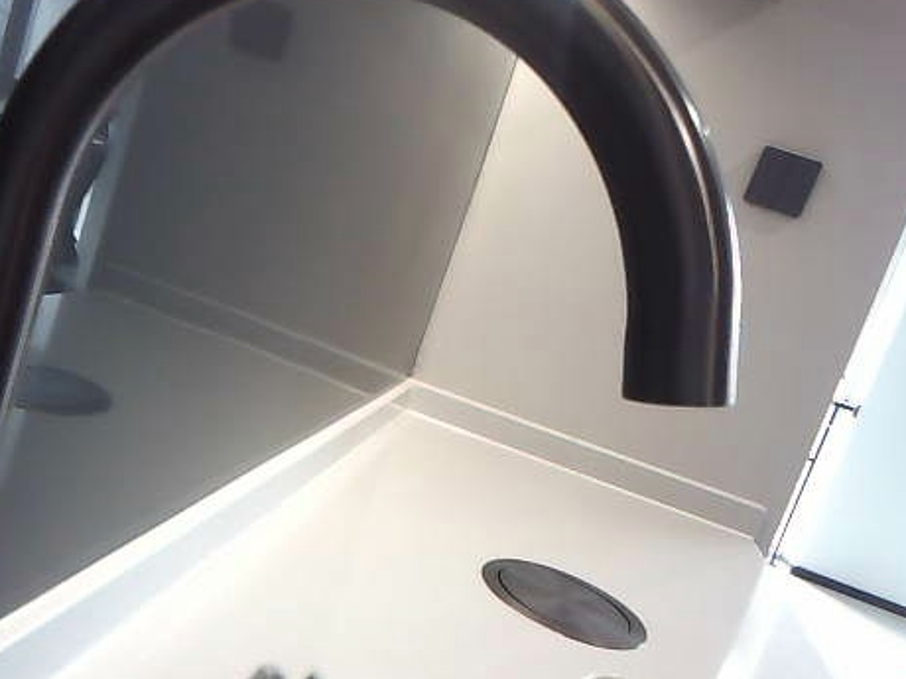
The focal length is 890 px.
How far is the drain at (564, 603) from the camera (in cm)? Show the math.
Physical size ≈ 16.4 cm
Endpoints: (487, 565), (643, 643)
Size in pixels = √((643 − 487)² + (643 − 565)²) = 174 px
Depth = focal length × physical size / size in pixels = 890 × 16.4 / 174 = 83.9 cm
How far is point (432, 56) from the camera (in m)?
0.942
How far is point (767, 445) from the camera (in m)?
1.310
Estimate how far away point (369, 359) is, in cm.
111.6
